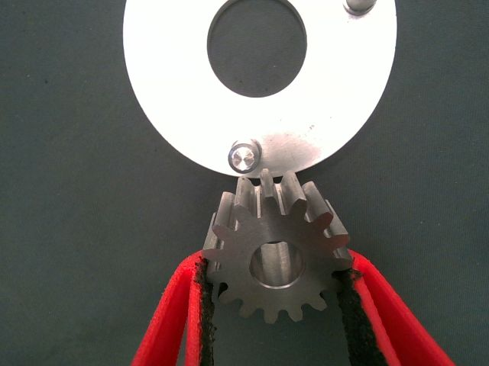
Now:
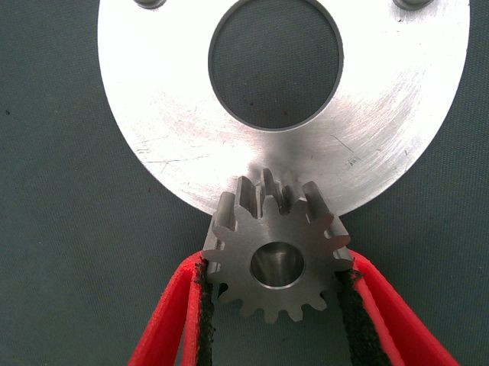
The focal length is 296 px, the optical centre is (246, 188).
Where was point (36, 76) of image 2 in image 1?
[72, 53]
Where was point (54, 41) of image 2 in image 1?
[90, 26]
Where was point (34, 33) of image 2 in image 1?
[75, 20]
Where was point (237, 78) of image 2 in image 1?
[230, 61]
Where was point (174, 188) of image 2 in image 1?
[177, 147]
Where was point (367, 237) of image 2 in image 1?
[331, 193]
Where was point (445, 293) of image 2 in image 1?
[395, 246]
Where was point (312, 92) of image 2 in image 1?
[287, 74]
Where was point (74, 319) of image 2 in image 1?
[80, 267]
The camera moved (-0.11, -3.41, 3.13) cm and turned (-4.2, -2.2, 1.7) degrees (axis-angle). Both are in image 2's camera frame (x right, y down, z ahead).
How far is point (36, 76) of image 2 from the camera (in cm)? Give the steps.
Same point in image 1: (72, 53)
Lens distortion: small
Corrected for the turn = (72, 53) rotated by (4.2, 2.2, -1.7) degrees = (77, 34)
Shift in y = 34 - 76 = -42 px
Pixels from centre = 34 - 188 = -154 px
Depth = (focal length * move down - pixels from centre * move ahead) / shift = (296 * (-3.41) - (-154) * 3.13) / (-42) = (-1009.36 - (-482.02)) / (-42) = -527.34 / (-42) = 12.6 cm
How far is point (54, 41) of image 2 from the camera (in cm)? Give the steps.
Same point in image 1: (90, 26)
Lens distortion: small
Corrected for the turn = (90, 26) rotated by (4.2, 2.2, -1.7) degrees = (93, 5)
Shift in x = 93 - 54 = 39 px
Pixels from centre = 93 - 246 = -153 px
Depth = (focal length * move right - pixels from centre * move ahead) / shift = (296 * (-0.11) - (-153) * 3.13) / 39 = (-32.56 - (-478.89)) / 39 = 446.33 / 39 = 11.4 cm
